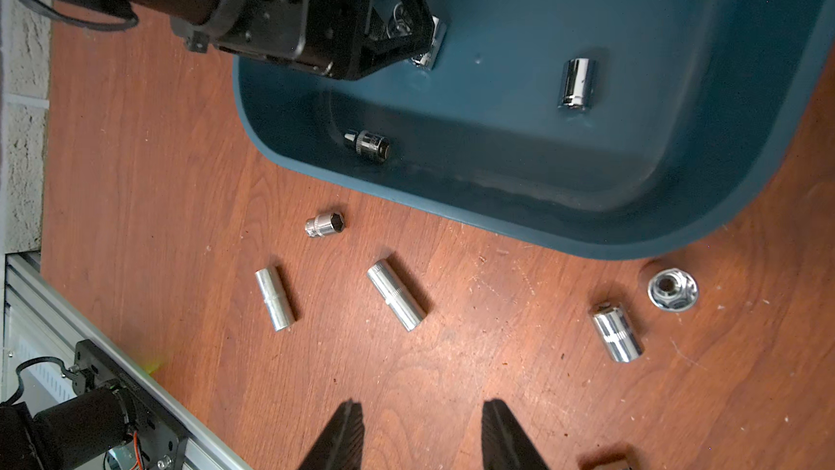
1. In the photo, does the slim socket at pixel <270, 281> appear to the left of the hand?
yes
2. Forward distance along the gripper's axis, fingertips to the slim socket at pixel <270, 281>?
~15.3cm
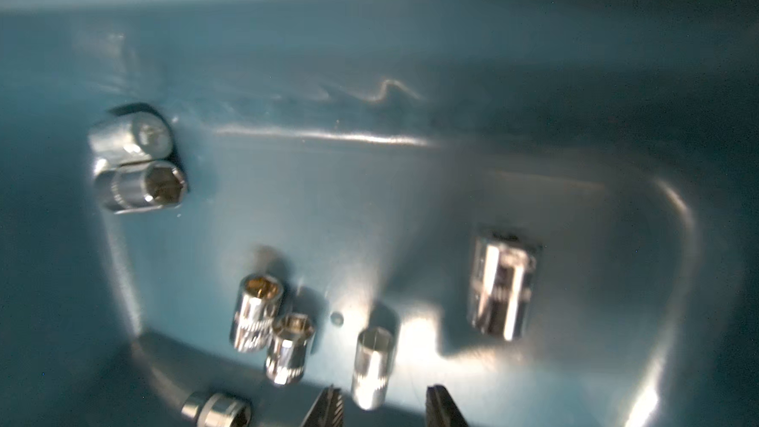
3. In the photo, does the short socket at pixel <256, 308> appear to the left of the hand?
yes
4. Forward distance along the gripper's axis, fingertips to the short socket at pixel <256, 308>?
~2.2cm
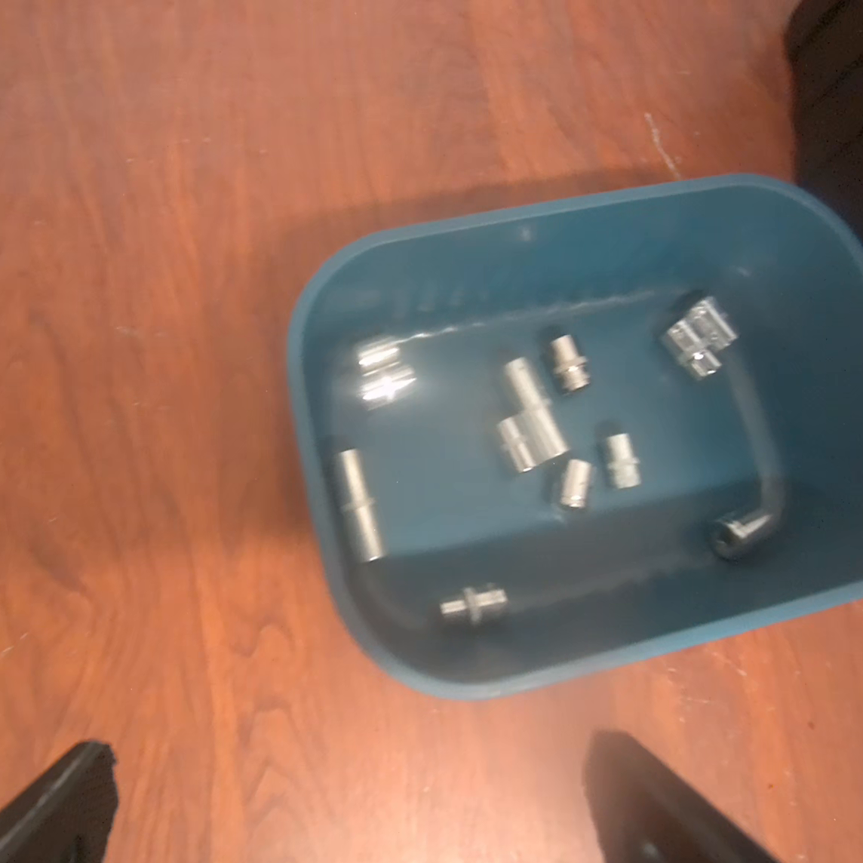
5. In the photo, does the small chrome socket at pixel <475, 608> appear to the left of the hand?
no
6. Forward distance along the gripper's axis, fingertips to the short socket at pixel <571, 366>?
~18.4cm
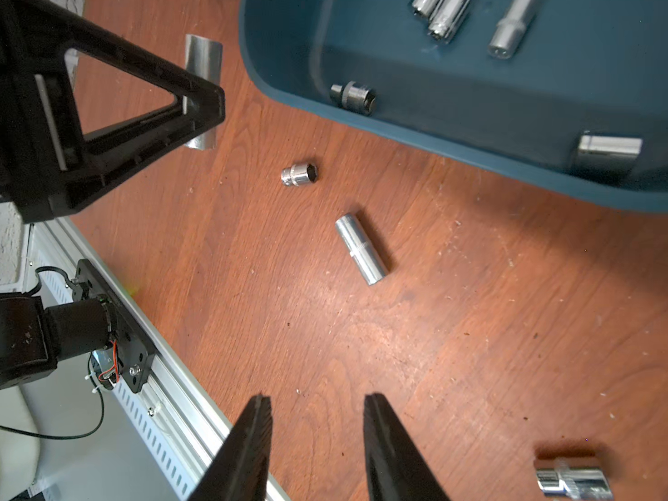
7. In the photo, does the short socket at pixel <299, 175> appear to the left of the hand?
yes
8. Forward distance along the gripper's axis, fingertips to the short socket at pixel <299, 175>?
~15.8cm
